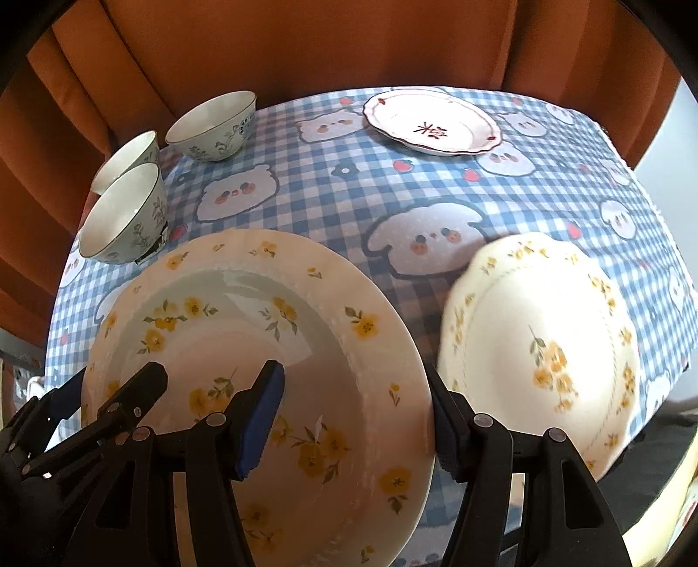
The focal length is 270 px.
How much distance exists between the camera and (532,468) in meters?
0.06

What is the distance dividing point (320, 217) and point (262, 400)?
0.19 meters

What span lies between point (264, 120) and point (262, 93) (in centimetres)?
5.9

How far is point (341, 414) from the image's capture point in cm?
9.6

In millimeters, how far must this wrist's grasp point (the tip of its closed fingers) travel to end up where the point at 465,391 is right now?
83

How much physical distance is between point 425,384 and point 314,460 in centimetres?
5.8

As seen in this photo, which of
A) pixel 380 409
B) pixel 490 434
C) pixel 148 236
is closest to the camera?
pixel 490 434

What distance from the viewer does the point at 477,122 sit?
26.8 centimetres

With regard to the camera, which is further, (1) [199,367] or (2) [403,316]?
(2) [403,316]

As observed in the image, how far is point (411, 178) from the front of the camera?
0.836ft

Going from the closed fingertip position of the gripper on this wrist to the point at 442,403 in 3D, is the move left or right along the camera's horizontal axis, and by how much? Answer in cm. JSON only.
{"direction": "right", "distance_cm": 3.1}

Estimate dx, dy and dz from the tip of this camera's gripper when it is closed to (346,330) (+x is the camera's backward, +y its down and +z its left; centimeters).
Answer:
(3.0, -2.5, 0.1)

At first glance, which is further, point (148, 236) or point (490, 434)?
point (148, 236)

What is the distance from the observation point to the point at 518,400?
0.512ft

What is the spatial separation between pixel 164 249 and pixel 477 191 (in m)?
0.34

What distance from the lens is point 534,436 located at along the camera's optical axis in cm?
6.2

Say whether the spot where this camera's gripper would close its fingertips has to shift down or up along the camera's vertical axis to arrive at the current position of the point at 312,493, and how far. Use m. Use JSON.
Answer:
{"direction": "down", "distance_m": 0.045}

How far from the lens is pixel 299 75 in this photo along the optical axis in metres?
0.31

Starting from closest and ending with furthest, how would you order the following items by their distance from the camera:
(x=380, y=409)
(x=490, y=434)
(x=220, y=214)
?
(x=490, y=434), (x=380, y=409), (x=220, y=214)

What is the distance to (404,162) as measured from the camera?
26.6cm

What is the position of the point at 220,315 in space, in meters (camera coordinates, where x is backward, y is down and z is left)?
(-0.131, 0.009, 0.067)

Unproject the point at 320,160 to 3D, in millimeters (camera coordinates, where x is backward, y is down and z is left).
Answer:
(-276, -158, 30)

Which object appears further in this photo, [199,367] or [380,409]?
[199,367]

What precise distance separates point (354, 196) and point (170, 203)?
236 mm

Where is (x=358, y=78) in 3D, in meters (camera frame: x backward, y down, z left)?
(-0.331, -0.362, -0.020)

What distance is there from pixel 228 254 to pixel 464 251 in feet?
0.61

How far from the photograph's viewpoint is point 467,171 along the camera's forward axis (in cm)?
25.8
